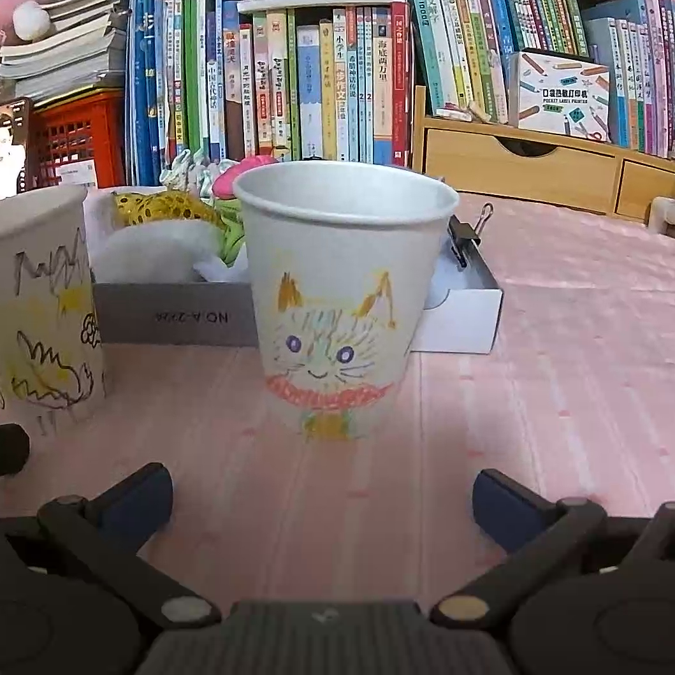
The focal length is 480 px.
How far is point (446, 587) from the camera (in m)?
0.123
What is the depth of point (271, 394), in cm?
18.0
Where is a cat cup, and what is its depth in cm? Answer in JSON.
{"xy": [342, 297], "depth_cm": 13.9}
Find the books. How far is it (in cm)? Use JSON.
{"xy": [307, 80], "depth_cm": 51.5}
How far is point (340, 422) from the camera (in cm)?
17.3
